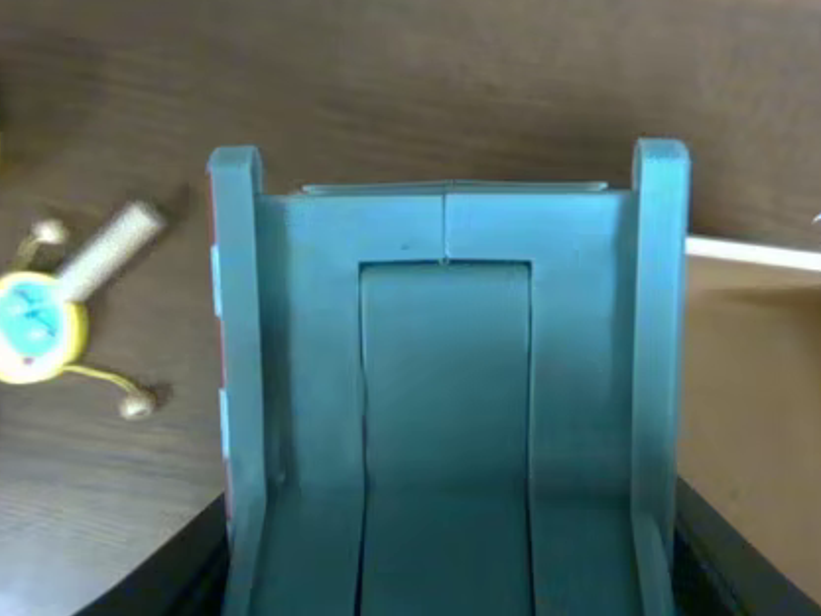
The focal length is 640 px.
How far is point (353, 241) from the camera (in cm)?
7.2
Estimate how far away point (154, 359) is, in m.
0.29
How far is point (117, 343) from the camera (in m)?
0.29
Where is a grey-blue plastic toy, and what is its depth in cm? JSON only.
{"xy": [451, 311], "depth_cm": 7.2}
